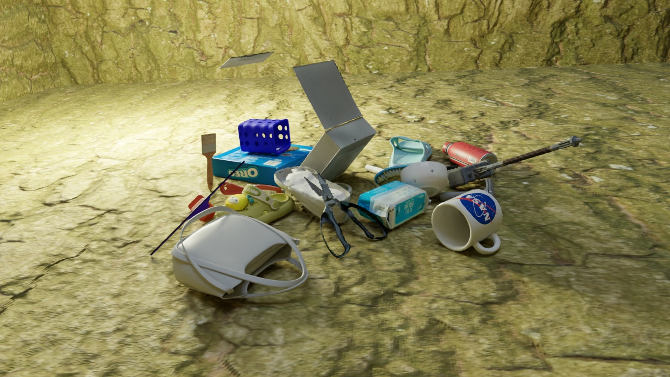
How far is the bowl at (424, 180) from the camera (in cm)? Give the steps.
Edges: (400, 178), (448, 178)
True size parallel to the image plane ~ 10.7 cm
Size in pixels = 448 - 400 = 48 px
Focal length ~ 480 px
Depth = focal length * true size / size in pixels = 480 * 10.7 / 48 = 107.0 cm
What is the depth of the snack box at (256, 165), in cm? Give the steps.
Edges: (212, 157), (308, 154)
True size parallel to the image plane ~ 26.4 cm
Size in pixels = sqrt((308 - 212)**2 + (157 - 154)**2) = 96 px
Depth = focal length * true size / size in pixels = 480 * 26.4 / 96 = 132.0 cm
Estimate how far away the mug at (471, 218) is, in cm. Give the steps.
Edges: (431, 221), (502, 221)
True size parallel to the image plane ~ 12.8 cm
Size in pixels = 502 - 431 = 71 px
Depth = focal length * true size / size in pixels = 480 * 12.8 / 71 = 86.5 cm
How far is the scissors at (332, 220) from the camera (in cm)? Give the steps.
Edges: (304, 177), (340, 258)
True size parallel to the image plane ~ 17.2 cm
Size in pixels = sqrt((340 - 304)**2 + (258 - 177)**2) = 89 px
Depth = focal length * true size / size in pixels = 480 * 17.2 / 89 = 92.8 cm
